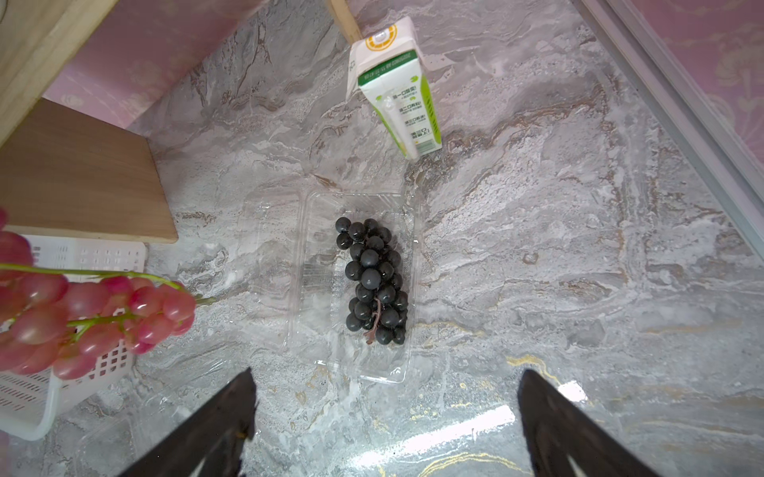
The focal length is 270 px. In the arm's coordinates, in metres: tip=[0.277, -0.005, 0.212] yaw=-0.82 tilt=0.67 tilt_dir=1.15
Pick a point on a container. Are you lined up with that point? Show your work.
Container: at (318, 222)
Going straight down, the gripper lands at: (440, 313)
Offset right in the image ≈ -0.152 m
Offset up in the image ≈ 0.101 m
Image right, in the arm's axes = (cos(yaw), sin(yaw)) = (cos(-0.82), sin(-0.82)) = (0.682, -0.731)
Image up, in the arm's axes = (-sin(yaw), cos(yaw)) = (0.731, 0.682)
Move = offset right × image right + offset up × image up = -0.152 × (0.682, -0.731) + 0.101 × (0.731, 0.682) = (-0.030, 0.180) m
New position = tip + move = (0.277, -0.005) + (-0.030, 0.180) = (0.247, 0.175) m
Length of the move = √((-0.030)² + 0.180²) = 0.182 m
Lined up (within 0.02 m)? 0.182 ≥ 0.02, so no
